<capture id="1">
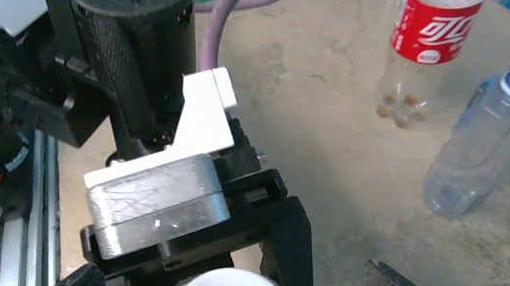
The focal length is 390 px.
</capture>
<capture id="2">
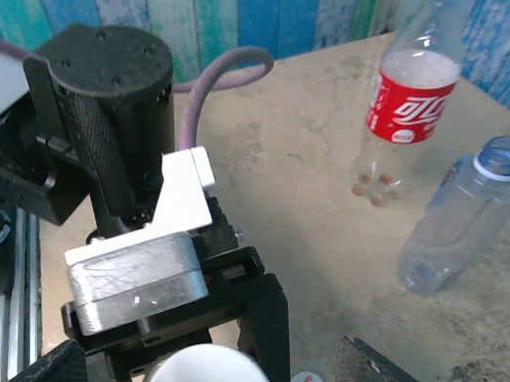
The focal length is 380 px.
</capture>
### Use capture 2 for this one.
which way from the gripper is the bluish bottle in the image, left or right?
right

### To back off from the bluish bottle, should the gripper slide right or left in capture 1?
left

